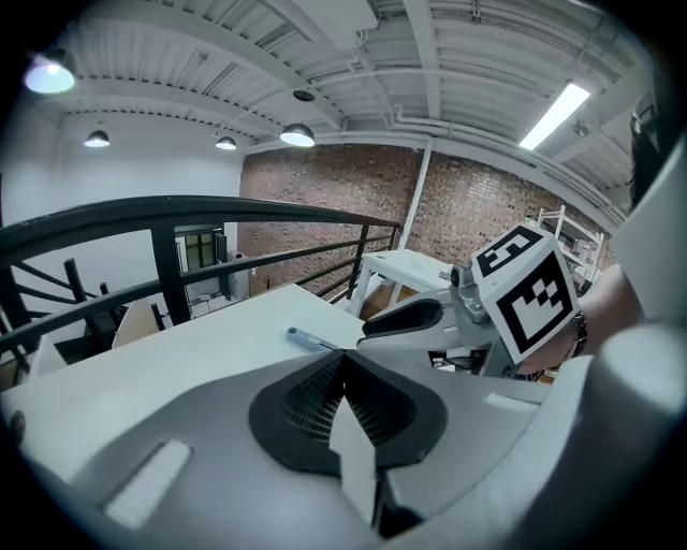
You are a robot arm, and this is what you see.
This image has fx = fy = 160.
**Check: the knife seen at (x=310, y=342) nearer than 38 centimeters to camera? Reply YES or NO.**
YES

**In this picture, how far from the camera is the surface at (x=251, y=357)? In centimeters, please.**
That's 22.0 centimeters.

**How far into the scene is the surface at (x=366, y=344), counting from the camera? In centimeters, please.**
That's 15.0 centimeters.

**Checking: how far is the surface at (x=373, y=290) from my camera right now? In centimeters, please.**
229.4 centimeters or so.

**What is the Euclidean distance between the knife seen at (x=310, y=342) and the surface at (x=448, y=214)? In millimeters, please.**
Roughly 2959 millimeters in a straight line.

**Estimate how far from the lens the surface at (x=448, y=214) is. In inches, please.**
Depth: 92.3 inches.

